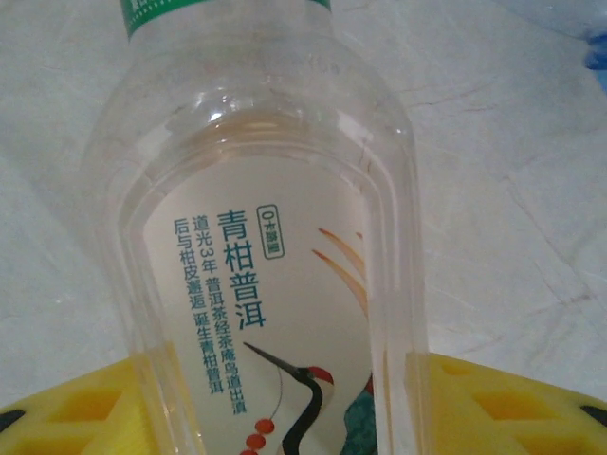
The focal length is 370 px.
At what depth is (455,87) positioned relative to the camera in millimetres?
115

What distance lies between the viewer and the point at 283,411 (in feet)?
0.206

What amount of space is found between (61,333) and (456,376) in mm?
113

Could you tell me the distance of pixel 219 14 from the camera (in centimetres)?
10.3

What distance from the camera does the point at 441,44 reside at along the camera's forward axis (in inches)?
4.42

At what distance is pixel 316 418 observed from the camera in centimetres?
6.3

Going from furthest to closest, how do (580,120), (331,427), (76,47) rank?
(580,120) > (76,47) > (331,427)

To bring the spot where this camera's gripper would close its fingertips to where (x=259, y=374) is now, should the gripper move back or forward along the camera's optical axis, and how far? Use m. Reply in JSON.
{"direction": "back", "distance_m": 0.031}

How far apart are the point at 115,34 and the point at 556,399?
0.432 feet

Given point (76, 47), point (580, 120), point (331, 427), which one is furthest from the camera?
point (580, 120)

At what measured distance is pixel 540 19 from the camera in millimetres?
115

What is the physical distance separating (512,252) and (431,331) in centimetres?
4.0

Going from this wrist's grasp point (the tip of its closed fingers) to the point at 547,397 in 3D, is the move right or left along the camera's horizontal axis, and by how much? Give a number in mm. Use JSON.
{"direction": "right", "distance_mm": 43}

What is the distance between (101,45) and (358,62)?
0.238 ft

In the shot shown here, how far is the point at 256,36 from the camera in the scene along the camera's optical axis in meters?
0.105

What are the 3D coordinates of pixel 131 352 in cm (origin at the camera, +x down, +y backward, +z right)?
(4.0, -11.8, -5.3)

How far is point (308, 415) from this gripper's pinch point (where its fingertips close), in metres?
0.030

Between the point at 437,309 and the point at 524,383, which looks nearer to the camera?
the point at 524,383

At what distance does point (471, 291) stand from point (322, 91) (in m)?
0.085

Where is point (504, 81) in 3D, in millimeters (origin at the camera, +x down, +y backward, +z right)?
(-47, -117, 65)

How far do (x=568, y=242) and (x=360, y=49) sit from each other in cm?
9.9

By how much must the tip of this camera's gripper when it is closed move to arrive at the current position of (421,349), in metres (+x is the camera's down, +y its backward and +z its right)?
(0.008, -0.039, 0.043)

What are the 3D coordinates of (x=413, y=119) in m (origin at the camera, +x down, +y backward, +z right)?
(-0.034, -0.116, 0.036)

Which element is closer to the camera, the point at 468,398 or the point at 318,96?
the point at 468,398

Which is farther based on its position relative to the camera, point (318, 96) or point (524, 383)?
point (318, 96)

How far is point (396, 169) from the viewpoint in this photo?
0.118m

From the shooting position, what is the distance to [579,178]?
127mm
